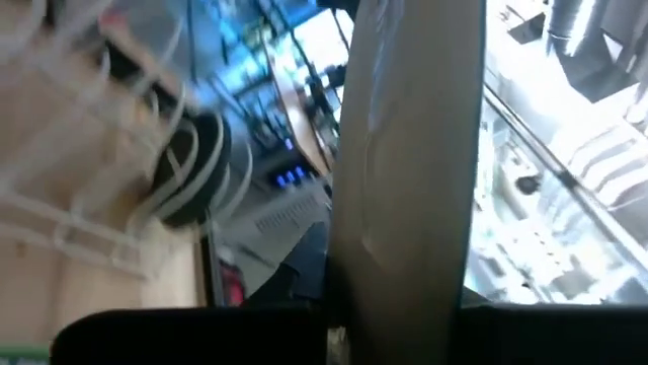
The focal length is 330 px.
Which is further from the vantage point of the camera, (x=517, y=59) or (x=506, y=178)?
(x=506, y=178)

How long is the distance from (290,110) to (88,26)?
102.14 inches

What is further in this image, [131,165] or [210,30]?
[210,30]

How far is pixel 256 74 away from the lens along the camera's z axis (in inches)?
158.26

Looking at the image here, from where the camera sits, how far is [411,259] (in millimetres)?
60

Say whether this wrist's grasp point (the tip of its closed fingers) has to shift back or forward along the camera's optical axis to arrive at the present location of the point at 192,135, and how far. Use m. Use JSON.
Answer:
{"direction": "forward", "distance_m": 0.345}

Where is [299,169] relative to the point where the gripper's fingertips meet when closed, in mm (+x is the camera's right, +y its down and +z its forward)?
(-244, -123, 3227)

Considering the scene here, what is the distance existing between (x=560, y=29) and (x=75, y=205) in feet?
9.366

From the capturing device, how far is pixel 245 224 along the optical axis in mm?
2131

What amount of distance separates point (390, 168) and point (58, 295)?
1.330 feet

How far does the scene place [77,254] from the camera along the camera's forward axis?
14.46 inches

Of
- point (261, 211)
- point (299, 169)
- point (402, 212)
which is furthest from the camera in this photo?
point (299, 169)

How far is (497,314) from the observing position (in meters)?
0.036

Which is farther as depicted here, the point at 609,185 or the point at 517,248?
the point at 517,248

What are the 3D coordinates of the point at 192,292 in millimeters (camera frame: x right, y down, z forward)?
(-204, 177, 516)

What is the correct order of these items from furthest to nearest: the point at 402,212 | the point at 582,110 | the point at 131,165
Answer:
1. the point at 582,110
2. the point at 131,165
3. the point at 402,212

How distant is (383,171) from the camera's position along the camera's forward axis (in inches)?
2.55

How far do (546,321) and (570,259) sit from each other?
4.809 meters

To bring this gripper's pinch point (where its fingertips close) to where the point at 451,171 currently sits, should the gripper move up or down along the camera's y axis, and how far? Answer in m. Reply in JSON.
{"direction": "up", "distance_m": 0.020}

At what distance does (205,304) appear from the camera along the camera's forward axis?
52.9 centimetres

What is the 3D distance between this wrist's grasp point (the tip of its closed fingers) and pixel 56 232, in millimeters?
394

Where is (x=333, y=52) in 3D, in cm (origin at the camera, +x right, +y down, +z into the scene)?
(14.6, -163.2, 418.2)

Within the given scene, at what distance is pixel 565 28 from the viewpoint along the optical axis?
2195 millimetres

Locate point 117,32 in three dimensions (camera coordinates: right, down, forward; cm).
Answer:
(-38.5, -27.7, 61.1)

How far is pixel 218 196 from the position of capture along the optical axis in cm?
43.5

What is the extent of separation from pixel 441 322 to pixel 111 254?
1.529 feet
